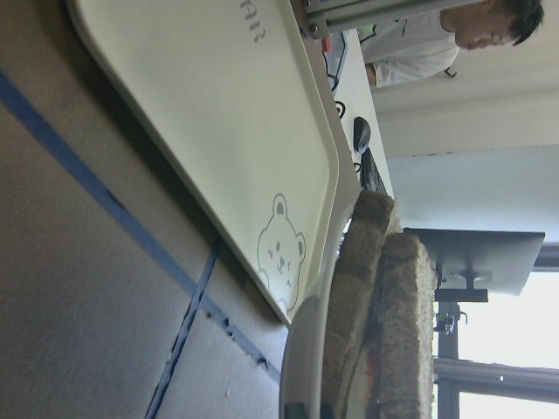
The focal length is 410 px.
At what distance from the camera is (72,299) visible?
18.6 cm

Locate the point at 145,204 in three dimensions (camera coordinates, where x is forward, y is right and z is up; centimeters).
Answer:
(22.8, -7.5, 0.4)

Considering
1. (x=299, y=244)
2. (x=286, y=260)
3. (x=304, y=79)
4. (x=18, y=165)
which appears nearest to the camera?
(x=18, y=165)

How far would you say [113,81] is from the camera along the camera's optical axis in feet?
0.684

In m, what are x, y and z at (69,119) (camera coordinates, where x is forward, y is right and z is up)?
(0.188, -0.097, 0.043)

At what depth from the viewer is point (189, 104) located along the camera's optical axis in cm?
26.1

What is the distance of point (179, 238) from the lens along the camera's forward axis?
0.828 feet

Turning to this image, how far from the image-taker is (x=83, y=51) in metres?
0.195

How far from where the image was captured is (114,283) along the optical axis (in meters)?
0.208

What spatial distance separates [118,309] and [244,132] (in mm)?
173

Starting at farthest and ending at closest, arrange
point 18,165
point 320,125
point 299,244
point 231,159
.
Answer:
point 320,125 → point 299,244 → point 231,159 → point 18,165

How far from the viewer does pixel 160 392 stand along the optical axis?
0.231 meters

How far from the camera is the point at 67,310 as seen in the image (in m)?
0.183

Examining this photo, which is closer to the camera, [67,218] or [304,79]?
[67,218]

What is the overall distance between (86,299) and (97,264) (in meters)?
0.018

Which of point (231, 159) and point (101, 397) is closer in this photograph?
point (101, 397)

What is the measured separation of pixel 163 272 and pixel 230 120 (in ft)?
0.423

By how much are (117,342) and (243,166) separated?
162 mm

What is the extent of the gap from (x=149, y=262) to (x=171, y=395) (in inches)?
3.17

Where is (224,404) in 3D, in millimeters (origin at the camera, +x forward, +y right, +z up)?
(287, -39, -136)

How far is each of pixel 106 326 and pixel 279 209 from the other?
0.206 metres

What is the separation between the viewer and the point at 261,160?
1.160 feet

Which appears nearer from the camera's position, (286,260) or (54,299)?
(54,299)
